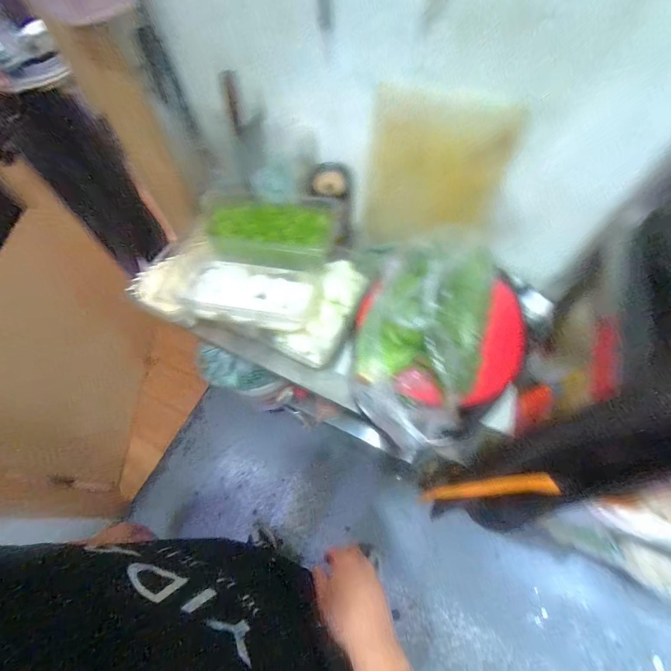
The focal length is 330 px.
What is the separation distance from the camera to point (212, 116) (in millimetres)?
1089

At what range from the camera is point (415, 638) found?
3.744 feet

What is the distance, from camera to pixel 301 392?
132.3cm

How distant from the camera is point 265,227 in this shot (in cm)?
79.3

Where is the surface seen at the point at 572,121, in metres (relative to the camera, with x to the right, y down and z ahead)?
(0.439, -0.397, 0.603)

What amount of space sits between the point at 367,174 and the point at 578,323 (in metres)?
0.63

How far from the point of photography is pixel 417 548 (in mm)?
1269

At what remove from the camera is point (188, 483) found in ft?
4.75

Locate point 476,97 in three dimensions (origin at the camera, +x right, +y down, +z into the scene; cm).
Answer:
(27.6, -46.5, 63.6)

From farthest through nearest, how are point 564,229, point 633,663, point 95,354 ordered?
point 95,354 → point 633,663 → point 564,229

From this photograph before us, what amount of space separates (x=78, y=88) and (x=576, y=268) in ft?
5.36

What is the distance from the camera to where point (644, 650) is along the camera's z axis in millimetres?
1078

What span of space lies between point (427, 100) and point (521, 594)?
162.6 centimetres

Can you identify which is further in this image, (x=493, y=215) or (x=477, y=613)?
(x=477, y=613)

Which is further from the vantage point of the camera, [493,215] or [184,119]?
[184,119]

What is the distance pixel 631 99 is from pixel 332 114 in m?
0.60

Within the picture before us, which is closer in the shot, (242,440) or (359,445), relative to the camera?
(359,445)

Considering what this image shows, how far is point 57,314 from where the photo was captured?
1517 mm

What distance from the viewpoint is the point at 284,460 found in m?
1.46

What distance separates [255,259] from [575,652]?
5.419 feet

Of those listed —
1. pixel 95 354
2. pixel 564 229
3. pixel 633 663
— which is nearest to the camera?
pixel 564 229

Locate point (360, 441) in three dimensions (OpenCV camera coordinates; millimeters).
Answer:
(104, 444, 1359)

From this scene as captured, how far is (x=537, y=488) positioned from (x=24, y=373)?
6.202 ft
